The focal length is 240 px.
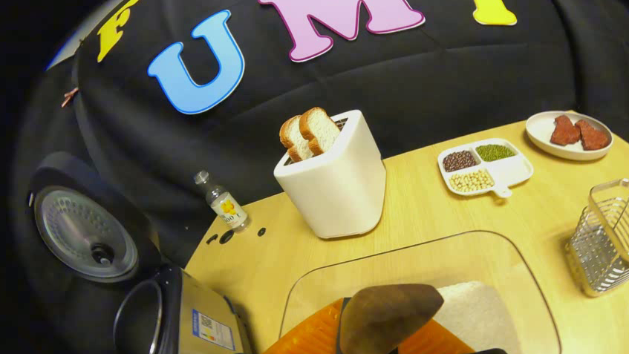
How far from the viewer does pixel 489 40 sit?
1.410 ft

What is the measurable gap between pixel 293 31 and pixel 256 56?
121 mm

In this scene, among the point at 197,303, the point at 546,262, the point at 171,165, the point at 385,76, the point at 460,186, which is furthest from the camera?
the point at 171,165

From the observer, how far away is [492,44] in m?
0.434

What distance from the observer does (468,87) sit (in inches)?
20.48

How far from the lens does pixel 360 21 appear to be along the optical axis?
47.9 centimetres

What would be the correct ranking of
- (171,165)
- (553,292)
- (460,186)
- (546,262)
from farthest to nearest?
(171,165) → (460,186) → (546,262) → (553,292)

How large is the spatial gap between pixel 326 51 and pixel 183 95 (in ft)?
1.405

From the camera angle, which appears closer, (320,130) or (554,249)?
(554,249)

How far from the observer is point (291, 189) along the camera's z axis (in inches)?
13.97

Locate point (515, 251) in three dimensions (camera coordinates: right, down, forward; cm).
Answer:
(24.0, 10.2, 19.9)

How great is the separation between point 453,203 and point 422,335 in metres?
0.310

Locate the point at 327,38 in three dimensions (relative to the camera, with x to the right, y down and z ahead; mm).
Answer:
(10, -401, 514)

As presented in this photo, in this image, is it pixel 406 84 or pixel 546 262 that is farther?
pixel 406 84

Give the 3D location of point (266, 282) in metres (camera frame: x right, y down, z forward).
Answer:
(-0.097, 0.216, 0.397)

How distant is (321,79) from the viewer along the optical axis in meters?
0.575

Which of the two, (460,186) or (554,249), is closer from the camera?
(554,249)

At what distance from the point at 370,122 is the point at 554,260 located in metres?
0.559

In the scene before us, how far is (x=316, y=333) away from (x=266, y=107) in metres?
0.630

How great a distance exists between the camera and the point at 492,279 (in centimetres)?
19.0

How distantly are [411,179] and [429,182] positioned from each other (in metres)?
0.044

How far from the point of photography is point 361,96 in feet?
1.919

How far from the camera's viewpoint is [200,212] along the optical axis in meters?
0.763
